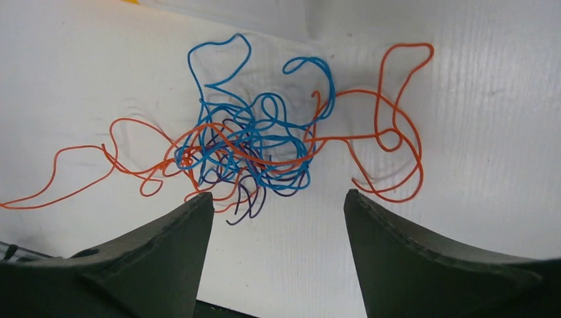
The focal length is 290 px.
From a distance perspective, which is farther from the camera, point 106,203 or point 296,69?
point 106,203

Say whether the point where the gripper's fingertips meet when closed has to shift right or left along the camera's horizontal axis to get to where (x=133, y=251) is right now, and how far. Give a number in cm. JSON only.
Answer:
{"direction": "left", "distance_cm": 3.6}

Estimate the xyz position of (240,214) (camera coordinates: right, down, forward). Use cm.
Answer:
(-3.4, 5.1, 26.7)

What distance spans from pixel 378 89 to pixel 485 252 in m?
0.138

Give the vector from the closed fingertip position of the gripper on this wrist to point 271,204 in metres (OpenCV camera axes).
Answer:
(-0.003, 0.021, 0.101)

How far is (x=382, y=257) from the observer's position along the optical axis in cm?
9.4

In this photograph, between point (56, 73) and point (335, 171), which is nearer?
point (335, 171)

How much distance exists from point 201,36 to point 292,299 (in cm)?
25.2

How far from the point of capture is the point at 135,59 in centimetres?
25.2

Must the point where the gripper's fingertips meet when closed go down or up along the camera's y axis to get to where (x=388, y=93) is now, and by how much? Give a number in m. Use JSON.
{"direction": "up", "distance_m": 0.061}

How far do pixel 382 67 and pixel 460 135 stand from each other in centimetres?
6.6

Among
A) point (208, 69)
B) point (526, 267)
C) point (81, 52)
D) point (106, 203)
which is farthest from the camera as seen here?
point (106, 203)

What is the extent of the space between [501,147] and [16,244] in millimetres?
648

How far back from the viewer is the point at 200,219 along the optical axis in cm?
12.7

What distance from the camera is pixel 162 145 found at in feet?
0.899

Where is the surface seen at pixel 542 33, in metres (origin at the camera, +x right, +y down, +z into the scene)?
(0.142, -0.067, 0.149)

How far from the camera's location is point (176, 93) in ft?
0.815

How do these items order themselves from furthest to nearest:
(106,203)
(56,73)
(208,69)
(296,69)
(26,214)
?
1. (26,214)
2. (106,203)
3. (56,73)
4. (208,69)
5. (296,69)

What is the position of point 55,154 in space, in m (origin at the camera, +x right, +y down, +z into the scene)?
(-0.266, -0.006, 0.342)

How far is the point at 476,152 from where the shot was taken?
179 millimetres

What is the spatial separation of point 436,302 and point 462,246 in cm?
2.0

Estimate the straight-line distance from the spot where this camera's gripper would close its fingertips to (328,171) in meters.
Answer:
0.083

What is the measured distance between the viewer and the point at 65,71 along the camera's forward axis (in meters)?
0.289

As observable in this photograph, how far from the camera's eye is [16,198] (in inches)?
16.19

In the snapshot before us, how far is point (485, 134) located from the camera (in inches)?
6.83

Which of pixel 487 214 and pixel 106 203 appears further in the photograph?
pixel 106 203

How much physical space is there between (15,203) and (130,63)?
13.22 inches
